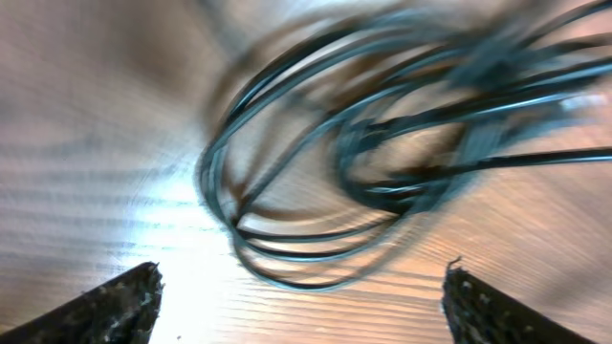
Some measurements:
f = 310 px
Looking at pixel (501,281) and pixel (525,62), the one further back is pixel (501,281).
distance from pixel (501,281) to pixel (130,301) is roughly 25.3 cm
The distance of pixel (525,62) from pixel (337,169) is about 10.4 cm.
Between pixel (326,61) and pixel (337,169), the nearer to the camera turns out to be pixel (326,61).
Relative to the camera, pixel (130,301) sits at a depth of 7.9 cm.
